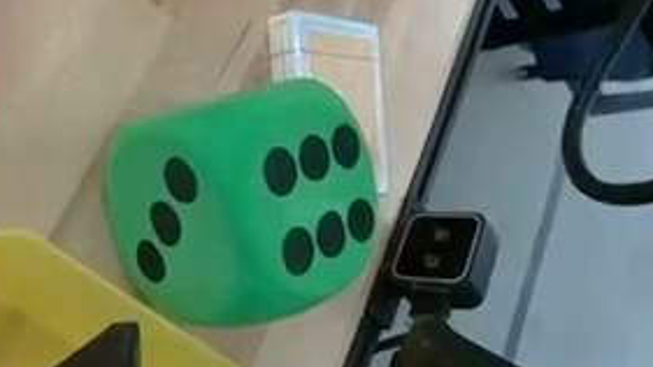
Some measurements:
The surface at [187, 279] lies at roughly 27.2 cm from the camera.
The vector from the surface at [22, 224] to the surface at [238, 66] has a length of 13.7 cm.
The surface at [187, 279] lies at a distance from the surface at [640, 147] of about 306.9 cm.
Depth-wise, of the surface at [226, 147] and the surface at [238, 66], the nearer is the surface at [226, 147].
